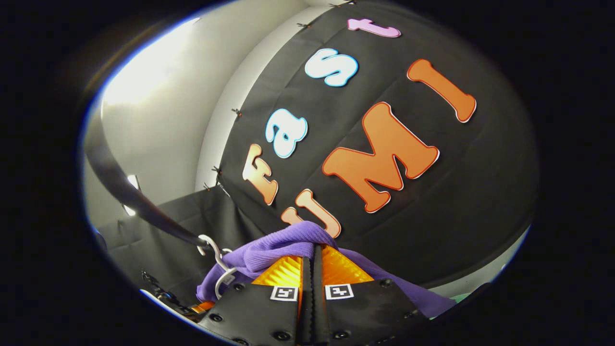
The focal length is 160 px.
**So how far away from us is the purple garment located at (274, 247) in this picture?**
13.0 centimeters.

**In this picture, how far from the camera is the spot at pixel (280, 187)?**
77.0 centimeters.

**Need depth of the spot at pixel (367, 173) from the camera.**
53.5 centimeters.

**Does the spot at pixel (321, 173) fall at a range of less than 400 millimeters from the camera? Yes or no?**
No.

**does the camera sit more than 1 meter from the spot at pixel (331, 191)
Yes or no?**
No.

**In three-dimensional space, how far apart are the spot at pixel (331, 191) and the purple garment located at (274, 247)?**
51.4 centimeters.

